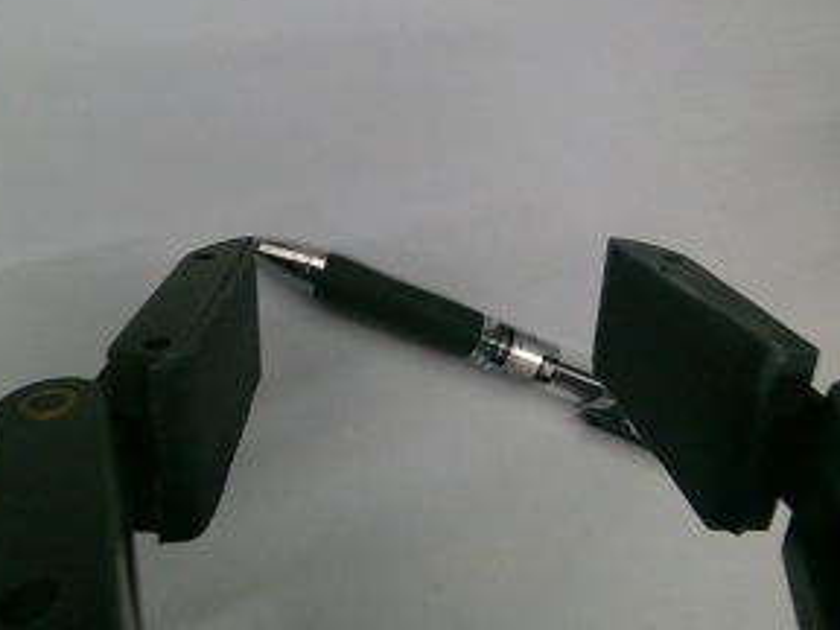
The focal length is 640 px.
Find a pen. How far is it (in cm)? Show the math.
Pixel: (395, 304)
Endpoints: (446, 352), (466, 307)
Apparent size = √((466 − 446)² + (352 − 307)²) = 49 px
Physical size ≈ 1.1 cm
Depth = focal length × physical size ÷ apparent size = 640 × 1.1 ÷ 49 = 14.4 cm
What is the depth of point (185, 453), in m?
0.068
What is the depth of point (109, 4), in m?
0.144
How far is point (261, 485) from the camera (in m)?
0.131
